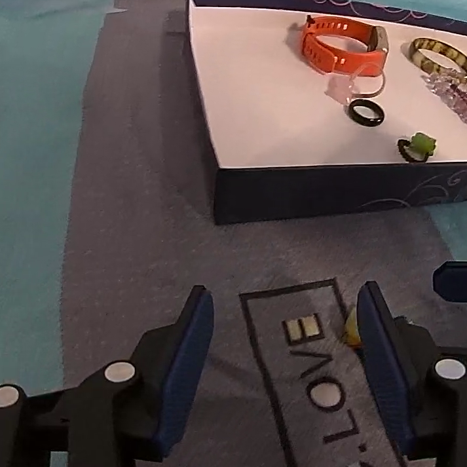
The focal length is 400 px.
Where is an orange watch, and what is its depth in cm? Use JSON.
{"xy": [326, 58], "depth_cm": 24.9}
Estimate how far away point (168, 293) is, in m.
0.138
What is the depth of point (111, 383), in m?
0.070
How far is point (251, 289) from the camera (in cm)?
14.7
